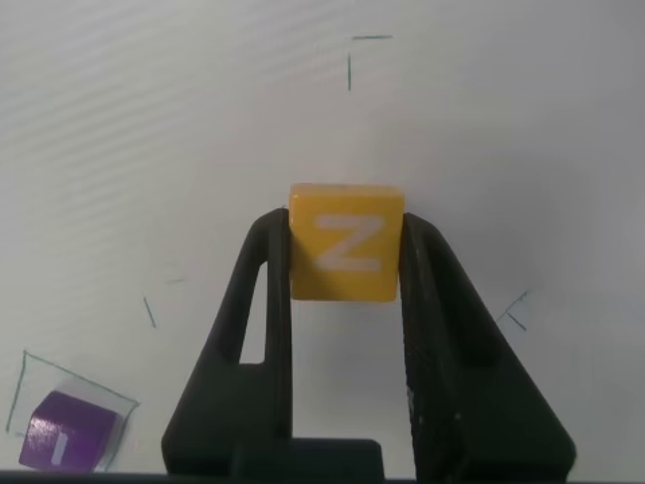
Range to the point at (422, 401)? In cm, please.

8.8

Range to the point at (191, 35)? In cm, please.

14.3

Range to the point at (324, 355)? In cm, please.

18.1

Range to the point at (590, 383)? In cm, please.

18.8

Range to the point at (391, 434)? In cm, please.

19.4

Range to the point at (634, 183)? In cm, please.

16.1

